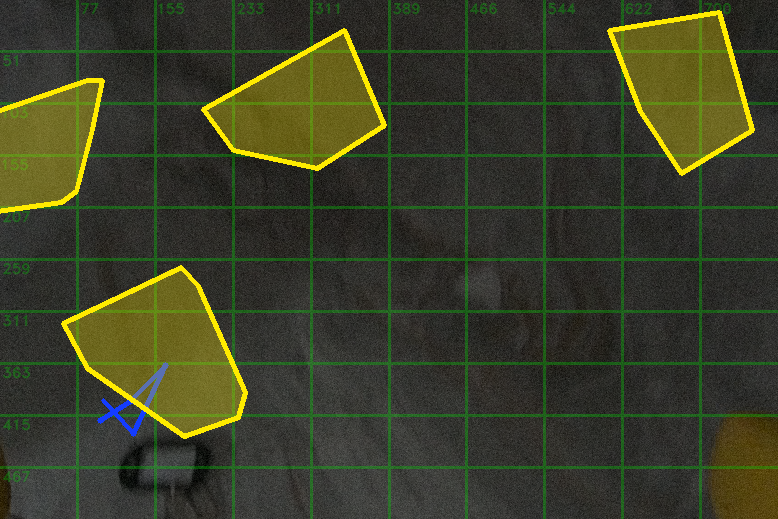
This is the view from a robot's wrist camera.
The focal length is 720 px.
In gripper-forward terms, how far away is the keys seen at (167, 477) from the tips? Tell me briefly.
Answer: That'd be 16.0 cm.
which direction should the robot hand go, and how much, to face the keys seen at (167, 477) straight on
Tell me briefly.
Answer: You'd go 8.1 cm left and 18.0 cm down.
